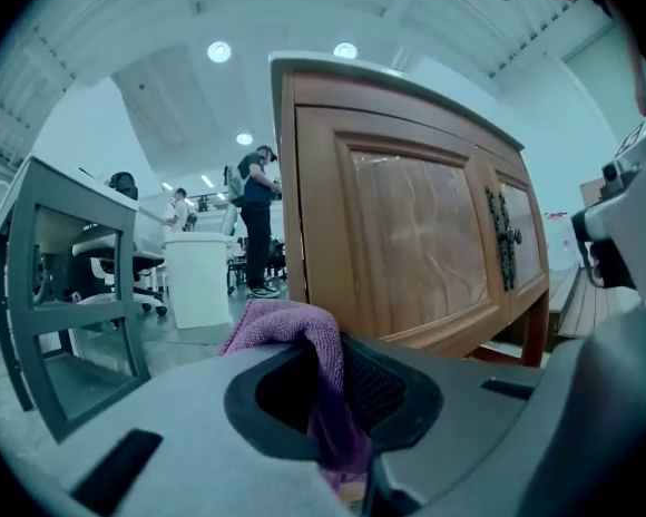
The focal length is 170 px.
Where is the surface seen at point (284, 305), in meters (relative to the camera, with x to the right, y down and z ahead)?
(-0.025, 0.031, 0.106)

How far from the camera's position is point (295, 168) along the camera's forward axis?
134 millimetres

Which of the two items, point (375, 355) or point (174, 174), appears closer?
point (375, 355)

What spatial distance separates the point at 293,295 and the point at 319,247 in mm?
41

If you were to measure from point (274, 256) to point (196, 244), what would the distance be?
2037mm

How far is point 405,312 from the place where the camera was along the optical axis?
0.472 feet

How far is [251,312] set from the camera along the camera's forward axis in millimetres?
107

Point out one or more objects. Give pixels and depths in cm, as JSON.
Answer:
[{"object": "purple cloth", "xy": [330, 358], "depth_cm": 8.5}]

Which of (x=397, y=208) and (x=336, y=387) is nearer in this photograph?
(x=336, y=387)

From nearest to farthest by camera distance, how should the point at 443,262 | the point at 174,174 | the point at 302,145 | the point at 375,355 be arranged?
the point at 375,355
the point at 302,145
the point at 443,262
the point at 174,174

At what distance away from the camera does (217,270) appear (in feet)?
2.20

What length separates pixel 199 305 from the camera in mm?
608

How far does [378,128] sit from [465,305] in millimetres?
217

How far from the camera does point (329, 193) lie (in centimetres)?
13.2

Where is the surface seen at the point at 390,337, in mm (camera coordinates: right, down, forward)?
(60, 70, 137)

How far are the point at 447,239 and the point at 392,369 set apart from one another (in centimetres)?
15.3

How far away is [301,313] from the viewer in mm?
95

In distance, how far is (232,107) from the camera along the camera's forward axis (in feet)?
12.97
